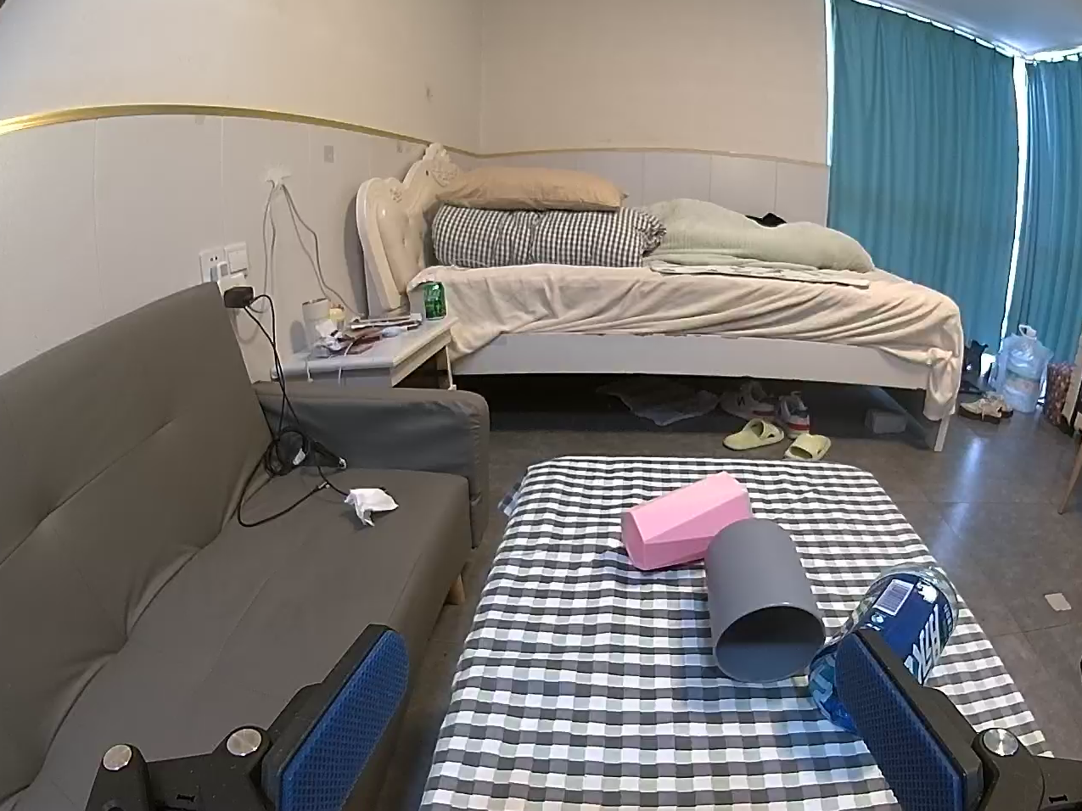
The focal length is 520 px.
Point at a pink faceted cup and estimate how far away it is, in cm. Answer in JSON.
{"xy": [683, 519], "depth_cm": 40.1}
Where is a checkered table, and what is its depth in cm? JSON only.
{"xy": [641, 793], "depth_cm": 24.7}
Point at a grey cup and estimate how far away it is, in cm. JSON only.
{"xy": [759, 602], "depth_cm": 29.0}
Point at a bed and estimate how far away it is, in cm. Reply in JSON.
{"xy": [683, 301], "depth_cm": 160.6}
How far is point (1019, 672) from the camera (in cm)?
85.2
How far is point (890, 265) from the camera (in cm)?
286.8
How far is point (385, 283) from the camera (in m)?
1.555
